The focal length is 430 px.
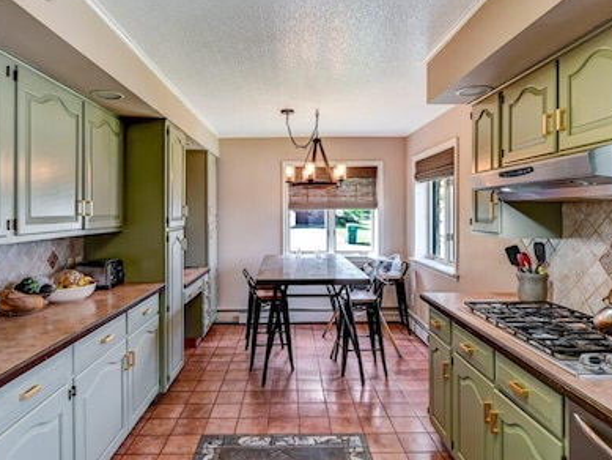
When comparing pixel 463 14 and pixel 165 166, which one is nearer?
pixel 463 14

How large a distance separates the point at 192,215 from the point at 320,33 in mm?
2970

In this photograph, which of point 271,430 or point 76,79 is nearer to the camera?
point 76,79

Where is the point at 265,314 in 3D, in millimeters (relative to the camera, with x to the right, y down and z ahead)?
(-527, 1035, 5427)

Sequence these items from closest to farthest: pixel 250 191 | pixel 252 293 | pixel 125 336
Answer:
pixel 125 336, pixel 252 293, pixel 250 191

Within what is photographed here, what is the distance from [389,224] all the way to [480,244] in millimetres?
2083

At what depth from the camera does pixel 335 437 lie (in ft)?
9.23

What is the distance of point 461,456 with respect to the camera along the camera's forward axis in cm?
234

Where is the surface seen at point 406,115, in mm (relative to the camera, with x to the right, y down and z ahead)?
(1027, -1189, 4432)

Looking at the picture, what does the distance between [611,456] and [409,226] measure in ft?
14.4

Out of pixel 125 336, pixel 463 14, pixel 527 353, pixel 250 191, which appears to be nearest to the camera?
pixel 527 353

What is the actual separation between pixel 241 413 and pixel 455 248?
7.85 ft

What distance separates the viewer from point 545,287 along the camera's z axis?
8.55 ft

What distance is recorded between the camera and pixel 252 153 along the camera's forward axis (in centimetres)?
552

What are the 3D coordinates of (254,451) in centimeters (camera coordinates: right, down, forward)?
(-32, 130, 263)

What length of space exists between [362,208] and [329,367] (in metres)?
2.31

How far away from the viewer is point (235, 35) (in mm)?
2303

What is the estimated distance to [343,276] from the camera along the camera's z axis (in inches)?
135

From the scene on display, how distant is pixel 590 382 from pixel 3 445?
195 cm

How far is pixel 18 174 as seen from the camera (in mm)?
1913

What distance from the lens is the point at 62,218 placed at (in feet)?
7.58

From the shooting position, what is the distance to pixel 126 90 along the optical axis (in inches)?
94.7

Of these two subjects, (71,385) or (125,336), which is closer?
(71,385)
